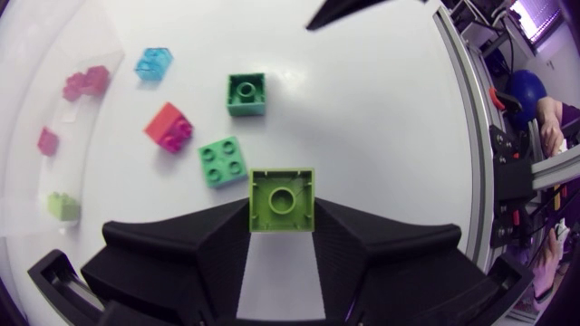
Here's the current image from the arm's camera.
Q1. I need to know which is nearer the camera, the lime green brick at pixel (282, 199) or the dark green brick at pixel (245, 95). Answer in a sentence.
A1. In the comparison between the lime green brick at pixel (282, 199) and the dark green brick at pixel (245, 95), the closer to the camera is the lime green brick.

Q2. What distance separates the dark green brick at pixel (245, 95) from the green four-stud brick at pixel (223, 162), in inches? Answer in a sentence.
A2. The distance separating the dark green brick at pixel (245, 95) and the green four-stud brick at pixel (223, 162) is roughly 2.2 inches.

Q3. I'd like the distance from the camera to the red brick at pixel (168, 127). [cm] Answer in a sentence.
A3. The red brick at pixel (168, 127) is at a depth of 13.8 centimeters.

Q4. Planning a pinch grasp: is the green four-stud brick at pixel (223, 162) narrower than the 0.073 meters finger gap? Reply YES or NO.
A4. YES

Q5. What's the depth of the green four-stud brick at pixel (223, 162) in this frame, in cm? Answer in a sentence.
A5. The green four-stud brick at pixel (223, 162) is at a depth of 14.7 centimeters.

